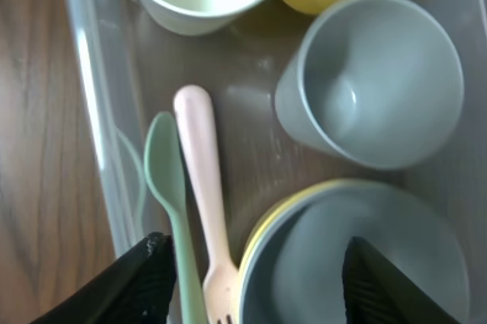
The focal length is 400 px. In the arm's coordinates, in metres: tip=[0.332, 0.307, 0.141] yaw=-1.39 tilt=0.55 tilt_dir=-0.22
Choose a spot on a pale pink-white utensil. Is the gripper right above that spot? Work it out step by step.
Pale pink-white utensil: at (192, 106)
Going straight down, the gripper lands at: (198, 200)
Error right in the picture ~ -0.004 m
Error up in the picture ~ 0.054 m
Picture right, in the arm's axes = (cos(yaw), sin(yaw)) = (cos(-1.39), sin(-1.39)) = (0.180, -0.984)
Picture up, in the arm's axes = (-sin(yaw), cos(yaw)) = (0.984, 0.180)
Move = error right * picture right + error up * picture up = -0.004 * (0.180, -0.984) + 0.054 * (0.984, 0.180) = (0.052, 0.014) m
Goal = tip + move = (0.332, 0.307) + (0.052, 0.014) = (0.384, 0.321) m
Distance to move = sqrt(0.052**2 + 0.014**2) = 0.054 m
Lined up (within 0.02 m)? 0.054 >= 0.02, so no
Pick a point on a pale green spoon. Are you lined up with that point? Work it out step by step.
Pale green spoon: at (163, 164)
Going straight down, the gripper lands at: (198, 200)
Error right in the picture ~ -0.021 m
Error up in the picture ~ 0.020 m
Picture right, in the arm's axes = (cos(yaw), sin(yaw)) = (cos(-1.39), sin(-1.39)) = (0.180, -0.984)
Picture up, in the arm's axes = (-sin(yaw), cos(yaw)) = (0.984, 0.180)
Move = error right * picture right + error up * picture up = -0.021 * (0.180, -0.984) + 0.020 * (0.984, 0.180) = (0.016, 0.024) m
Goal = tip + move = (0.332, 0.307) + (0.016, 0.024) = (0.348, 0.331) m
Distance to move = sqrt(0.016**2 + 0.024**2) = 0.029 m
Lined up (within 0.02 m)? 0.029 >= 0.02, so no
